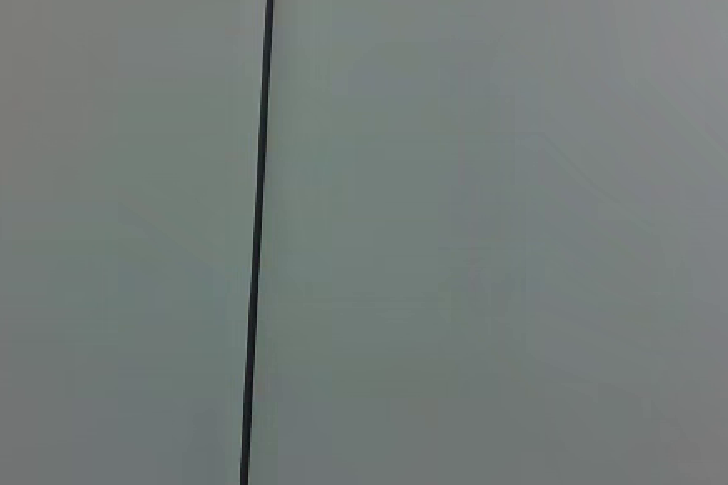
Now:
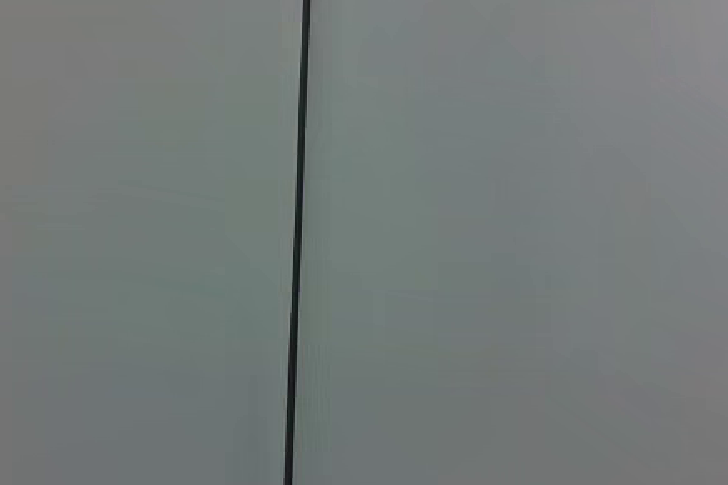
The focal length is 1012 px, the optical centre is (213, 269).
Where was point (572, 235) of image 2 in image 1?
[538, 221]
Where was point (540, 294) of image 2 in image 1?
[505, 281]
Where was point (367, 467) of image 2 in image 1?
[325, 457]
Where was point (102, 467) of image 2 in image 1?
[49, 454]
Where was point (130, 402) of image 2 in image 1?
[80, 387]
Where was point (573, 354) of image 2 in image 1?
[538, 343]
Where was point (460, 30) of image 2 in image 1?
[428, 9]
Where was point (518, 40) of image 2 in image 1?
[488, 21]
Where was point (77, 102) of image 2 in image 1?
[29, 72]
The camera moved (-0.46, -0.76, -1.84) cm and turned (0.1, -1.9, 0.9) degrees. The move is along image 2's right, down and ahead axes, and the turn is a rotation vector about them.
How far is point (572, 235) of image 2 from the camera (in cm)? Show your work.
Same point in image 1: (538, 221)
Lens distortion: small
Without the rotation = (538, 221) rotated by (-0.1, 1.9, -0.9) degrees = (575, 217)
Parallax in y = 217 − 235 = -18 px
Pixels from centre = 217 − 269 = -52 px
Depth = (focal length × move down − pixels from centre × move ahead) ÷ parallax = (1012 × (-0.76) − (-52) × (-1.84)) ÷ (-18) = (-769.12 − 95.68) ÷ (-18) = -864.8 ÷ (-18) = 48.0 cm
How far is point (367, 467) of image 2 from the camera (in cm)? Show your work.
Same point in image 1: (325, 457)
Lens distortion: small
Without the rotation = (325, 457) rotated by (-0.1, 1.9, -0.9) degrees = (362, 458)
Parallax in y = 458 − 467 = -9 px, too small to triangulate
Estimated depth ≈ 46.7 cm
